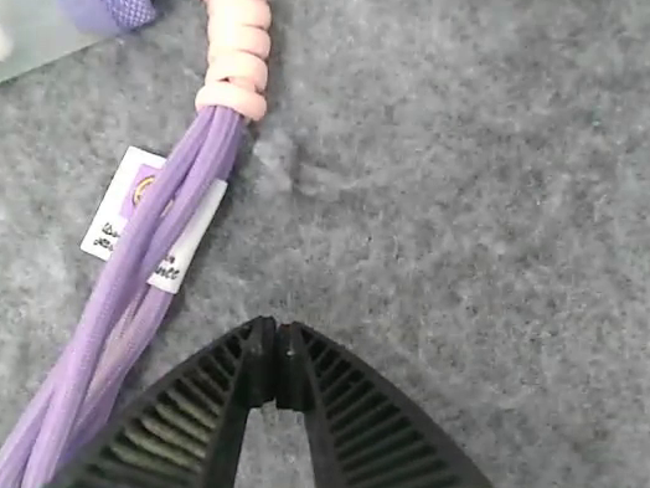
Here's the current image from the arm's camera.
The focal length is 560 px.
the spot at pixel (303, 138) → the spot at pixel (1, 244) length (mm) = 78
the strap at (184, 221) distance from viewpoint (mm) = 131
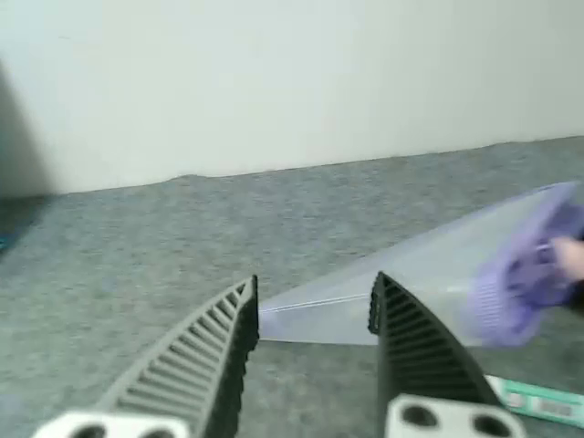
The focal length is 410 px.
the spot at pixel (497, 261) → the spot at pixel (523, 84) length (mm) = 447
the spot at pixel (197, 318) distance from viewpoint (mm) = 107
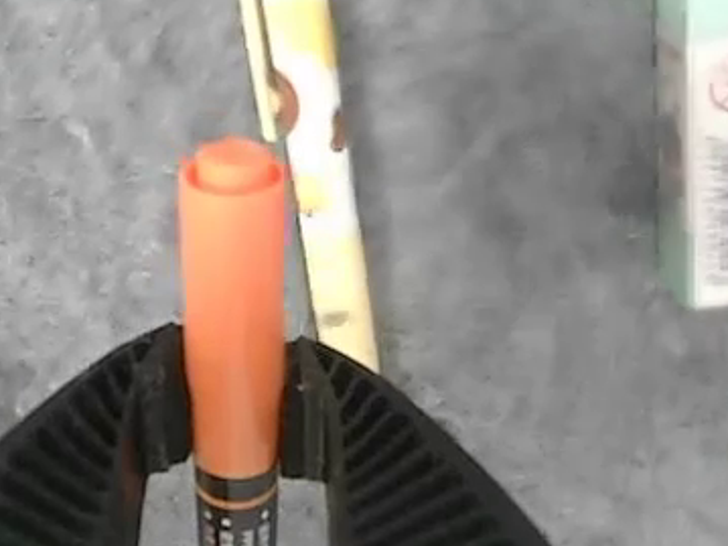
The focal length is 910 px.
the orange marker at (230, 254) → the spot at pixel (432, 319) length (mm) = 88
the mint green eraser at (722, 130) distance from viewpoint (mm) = 159
